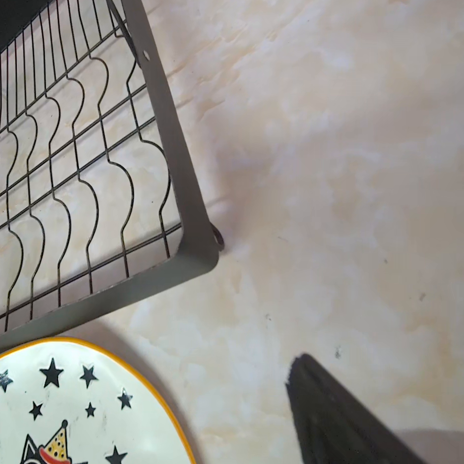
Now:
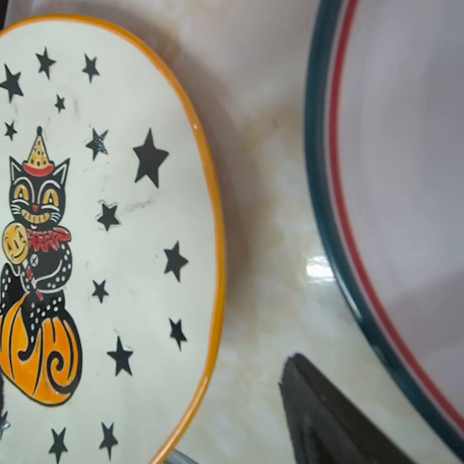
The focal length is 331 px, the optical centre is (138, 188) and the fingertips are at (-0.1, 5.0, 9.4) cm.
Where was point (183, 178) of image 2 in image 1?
out of view
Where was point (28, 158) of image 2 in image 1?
[46, 445]
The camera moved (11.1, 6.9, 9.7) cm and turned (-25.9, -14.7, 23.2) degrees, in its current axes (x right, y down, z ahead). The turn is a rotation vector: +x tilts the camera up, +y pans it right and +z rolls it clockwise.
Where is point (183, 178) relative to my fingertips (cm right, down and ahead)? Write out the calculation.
Same point in image 1: out of view, so can't triangulate
Depth by eye ~ 12.0 cm
Right of the camera = (x - centre x) * depth / focal length = (183 - 138) * 12.0 / 331 = 1.6 cm
Down from the camera = (y - centre y) * depth / focal length = (178 - 188) * 12.0 / 331 = -0.4 cm
From the fingertips = (right, down, depth) - fingertips = (1.6, -0.4, 12.0) - (-0.1, 5.0, 9.4) = (1.7, -5.4, 2.6) cm
Between the fingers? no
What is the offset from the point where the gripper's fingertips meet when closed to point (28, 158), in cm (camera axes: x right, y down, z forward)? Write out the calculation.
Same point in image 1: (46, 445)
Lens distortion: small
Corrected for the turn = (46, 445) rotated by (25.9, 14.7, -23.2) degrees = (201, 256)
Parallax in x = 201 - 28 = 173 px
Pixels from centre = 201 - 138 = 63 px
Depth = (focal length * move right - pixels from centre * move ahead) / parallax = (331 * 11.1 - 63 * 9.7) / 173 = (3674.1 - 611.1) / 173 = 3063 / 173 = 17.7 cm
Right of the camera = (x - centre x) * depth / focal length = (28 - 138) * 17.7 / 331 = -5.9 cm
Down from the camera = (y - centre y) * depth / focal length = (158 - 188) * 17.7 / 331 = -1.6 cm
From the fingertips = (right, down, depth) - fingertips = (-5.9, -1.6, 17.7) - (-0.1, 5.0, 9.4) = (-5.8, -6.6, 8.3) cm
Between the fingers? no
